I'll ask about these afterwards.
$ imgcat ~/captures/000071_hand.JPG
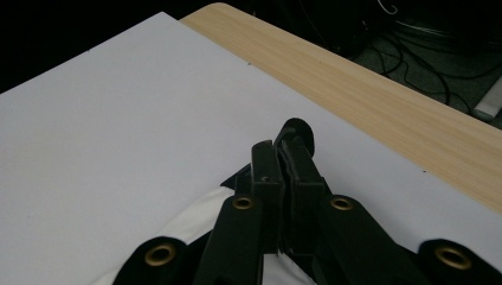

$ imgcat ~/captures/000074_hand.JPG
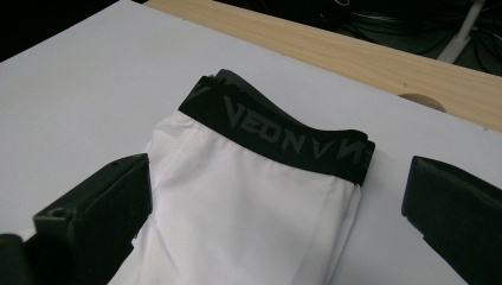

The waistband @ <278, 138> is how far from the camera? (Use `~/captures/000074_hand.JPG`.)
Approximately 19 centimetres

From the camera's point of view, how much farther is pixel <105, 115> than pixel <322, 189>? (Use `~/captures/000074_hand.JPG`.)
Approximately 11 centimetres

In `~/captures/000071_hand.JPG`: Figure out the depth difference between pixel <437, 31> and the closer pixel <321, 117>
Approximately 110 centimetres

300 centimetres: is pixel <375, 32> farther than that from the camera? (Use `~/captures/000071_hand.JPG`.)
No

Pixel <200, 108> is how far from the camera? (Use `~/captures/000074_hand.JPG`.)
Approximately 20 centimetres

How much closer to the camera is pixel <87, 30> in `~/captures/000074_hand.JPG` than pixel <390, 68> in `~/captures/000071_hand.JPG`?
78 centimetres

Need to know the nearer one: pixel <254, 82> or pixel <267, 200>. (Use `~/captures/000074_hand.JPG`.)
Pixel <267, 200>

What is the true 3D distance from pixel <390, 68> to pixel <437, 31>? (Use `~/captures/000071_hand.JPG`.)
Approximately 39 centimetres

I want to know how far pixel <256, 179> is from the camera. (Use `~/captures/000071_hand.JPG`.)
Approximately 8 centimetres

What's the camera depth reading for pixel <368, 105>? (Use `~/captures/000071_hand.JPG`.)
Approximately 27 centimetres

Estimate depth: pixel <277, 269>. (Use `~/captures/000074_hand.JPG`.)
Approximately 16 centimetres

